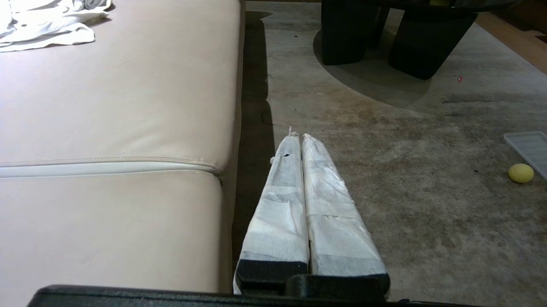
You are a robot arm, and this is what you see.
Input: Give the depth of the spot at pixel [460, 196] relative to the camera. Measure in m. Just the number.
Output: 0.927
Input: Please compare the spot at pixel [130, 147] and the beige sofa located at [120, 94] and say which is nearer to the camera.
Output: spot at pixel [130, 147]
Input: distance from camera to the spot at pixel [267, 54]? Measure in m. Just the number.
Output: 1.516
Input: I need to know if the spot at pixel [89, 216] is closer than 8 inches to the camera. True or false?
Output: false
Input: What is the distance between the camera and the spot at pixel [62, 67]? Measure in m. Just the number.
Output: 0.556
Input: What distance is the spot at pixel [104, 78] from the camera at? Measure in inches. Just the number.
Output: 21.0
